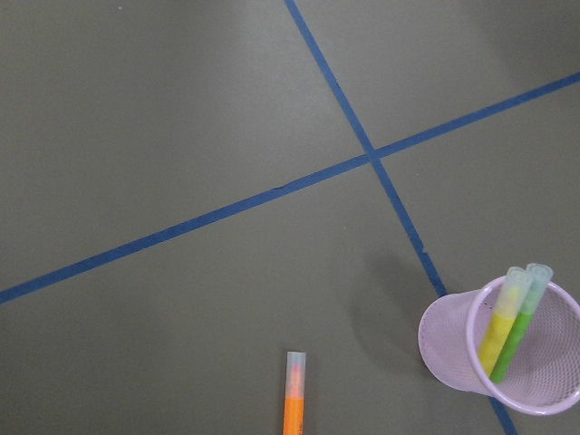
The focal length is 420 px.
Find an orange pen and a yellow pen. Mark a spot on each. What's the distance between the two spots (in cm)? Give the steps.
Orange pen: pixel (296, 358), depth ~ 34.9 cm
Yellow pen: pixel (518, 280), depth ~ 27.3 cm
Difference across the image ~ 16.2 cm
Depth difference = 34.9 - 27.3 = 7.6 cm
Total distance = sqrt(difference across the image**2 + depth difference**2) = sqrt(16.2**2 + 7.6**2) = 17.9 cm
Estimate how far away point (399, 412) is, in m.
0.353
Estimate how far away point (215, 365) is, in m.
0.351
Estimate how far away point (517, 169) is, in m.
0.421
